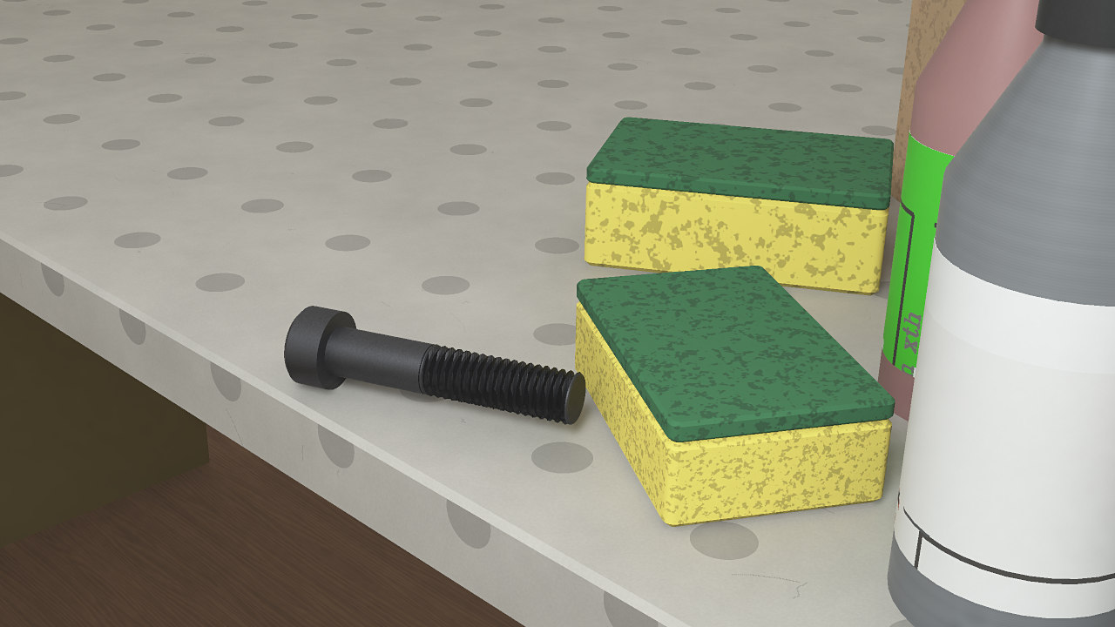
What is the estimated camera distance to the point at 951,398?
0.974 feet

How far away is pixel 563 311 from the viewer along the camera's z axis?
19.09 inches

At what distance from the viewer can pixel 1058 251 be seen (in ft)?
0.884

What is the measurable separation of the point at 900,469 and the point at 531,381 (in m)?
0.108

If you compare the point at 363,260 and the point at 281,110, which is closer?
the point at 363,260

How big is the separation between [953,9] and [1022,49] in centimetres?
18.1

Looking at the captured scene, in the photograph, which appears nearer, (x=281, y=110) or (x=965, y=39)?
(x=965, y=39)

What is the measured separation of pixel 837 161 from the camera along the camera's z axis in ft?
1.704

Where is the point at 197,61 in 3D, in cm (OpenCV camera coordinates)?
(-21.2, -14.8, 80.3)

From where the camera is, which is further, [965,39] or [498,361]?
[498,361]

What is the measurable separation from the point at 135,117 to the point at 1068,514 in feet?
1.766

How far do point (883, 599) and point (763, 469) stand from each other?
0.150 ft

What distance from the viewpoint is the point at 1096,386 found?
10.95 inches

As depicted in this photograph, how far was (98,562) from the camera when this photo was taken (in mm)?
1958

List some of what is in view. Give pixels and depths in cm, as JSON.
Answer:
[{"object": "bolt", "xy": [425, 368], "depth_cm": 40.7}]

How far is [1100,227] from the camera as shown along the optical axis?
265mm

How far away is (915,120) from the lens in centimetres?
39.2

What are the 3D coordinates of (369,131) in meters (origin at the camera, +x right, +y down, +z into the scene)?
(-0.094, -0.091, 0.681)
